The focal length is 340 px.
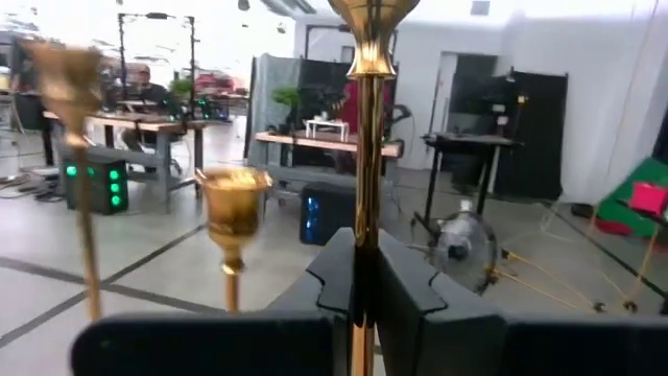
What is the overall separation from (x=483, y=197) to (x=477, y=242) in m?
1.40

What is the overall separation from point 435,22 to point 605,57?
2.31 meters

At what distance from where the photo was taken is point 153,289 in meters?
2.03

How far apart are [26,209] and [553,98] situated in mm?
6303

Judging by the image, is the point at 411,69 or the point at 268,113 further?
the point at 411,69

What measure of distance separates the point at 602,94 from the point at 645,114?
0.54 m

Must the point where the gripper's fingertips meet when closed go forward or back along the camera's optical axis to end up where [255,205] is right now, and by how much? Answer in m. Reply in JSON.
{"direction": "forward", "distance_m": 0.040}

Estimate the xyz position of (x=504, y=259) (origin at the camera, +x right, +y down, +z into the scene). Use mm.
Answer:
(1503, 644, 2946)

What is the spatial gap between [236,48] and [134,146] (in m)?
2.30

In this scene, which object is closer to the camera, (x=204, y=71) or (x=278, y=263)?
(x=278, y=263)

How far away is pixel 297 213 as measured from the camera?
355.0 centimetres

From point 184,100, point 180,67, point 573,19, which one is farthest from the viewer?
point 573,19

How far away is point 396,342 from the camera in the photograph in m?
0.08

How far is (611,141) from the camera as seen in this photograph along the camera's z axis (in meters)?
4.52

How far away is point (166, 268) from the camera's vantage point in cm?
226.6

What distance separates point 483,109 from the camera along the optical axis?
2.93m

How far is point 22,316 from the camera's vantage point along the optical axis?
170.3cm

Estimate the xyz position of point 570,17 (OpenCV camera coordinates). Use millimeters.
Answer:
(3246, -2294, 4584)

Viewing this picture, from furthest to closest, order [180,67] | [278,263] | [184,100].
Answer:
[180,67] → [184,100] → [278,263]

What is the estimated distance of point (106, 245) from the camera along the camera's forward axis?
2.49 m

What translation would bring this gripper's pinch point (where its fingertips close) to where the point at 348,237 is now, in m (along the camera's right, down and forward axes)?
(-0.006, -0.004, -0.012)

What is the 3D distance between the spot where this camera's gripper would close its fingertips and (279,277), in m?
2.32

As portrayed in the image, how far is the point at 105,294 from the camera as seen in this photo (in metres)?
1.94

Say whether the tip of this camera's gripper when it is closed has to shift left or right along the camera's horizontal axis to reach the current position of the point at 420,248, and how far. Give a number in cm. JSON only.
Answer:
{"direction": "right", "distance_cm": 74.7}

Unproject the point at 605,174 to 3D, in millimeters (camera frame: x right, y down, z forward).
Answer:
(3709, -145, 4559)

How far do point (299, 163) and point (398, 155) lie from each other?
0.93 metres
